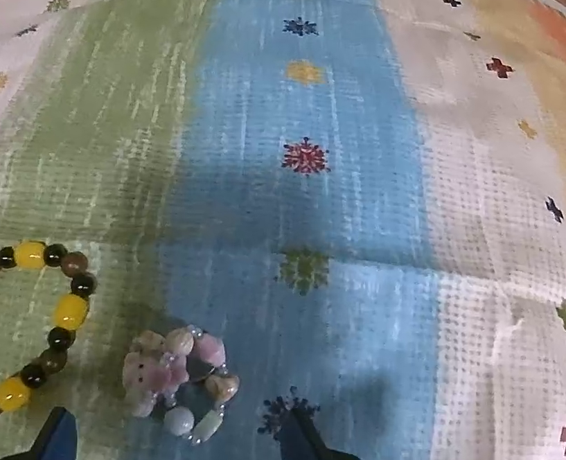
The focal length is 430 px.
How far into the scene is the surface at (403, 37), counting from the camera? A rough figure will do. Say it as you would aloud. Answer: Eleven inches.
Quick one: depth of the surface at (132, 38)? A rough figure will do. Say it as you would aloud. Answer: Ten inches.
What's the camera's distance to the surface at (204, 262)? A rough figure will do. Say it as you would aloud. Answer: Seven inches.
